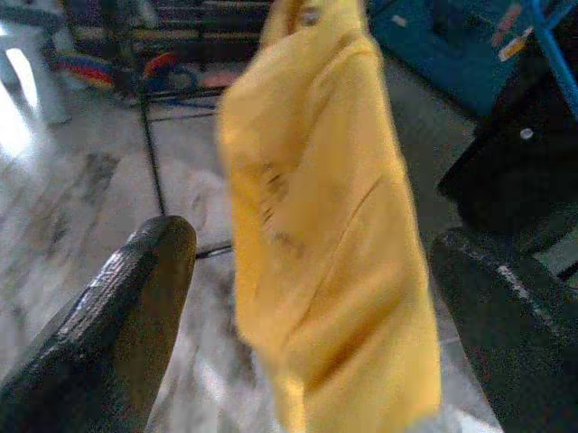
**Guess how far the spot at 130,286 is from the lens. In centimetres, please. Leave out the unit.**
6.6

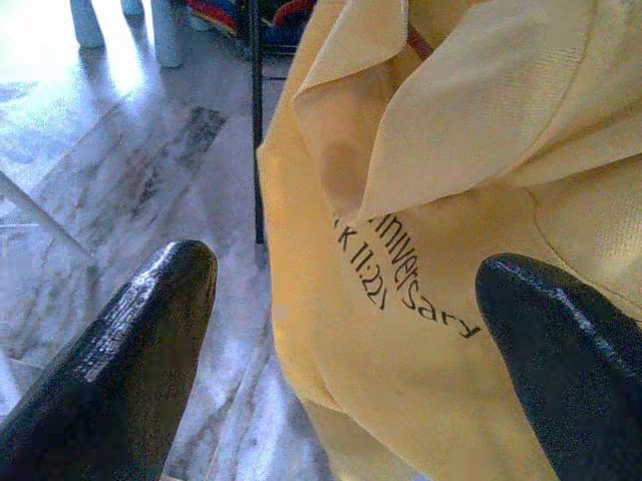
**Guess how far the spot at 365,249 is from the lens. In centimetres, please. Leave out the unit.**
23.1

